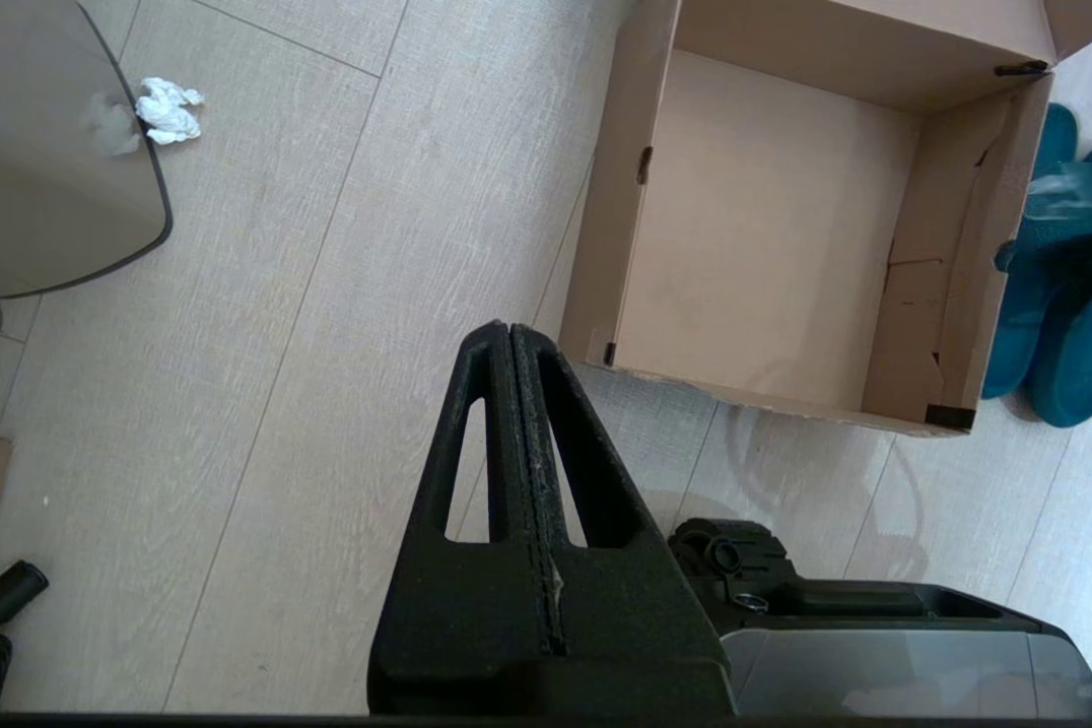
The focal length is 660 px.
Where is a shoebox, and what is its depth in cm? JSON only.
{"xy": [822, 128], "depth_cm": 67.2}
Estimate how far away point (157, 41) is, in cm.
57.0
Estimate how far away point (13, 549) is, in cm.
59.6
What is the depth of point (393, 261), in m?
0.624
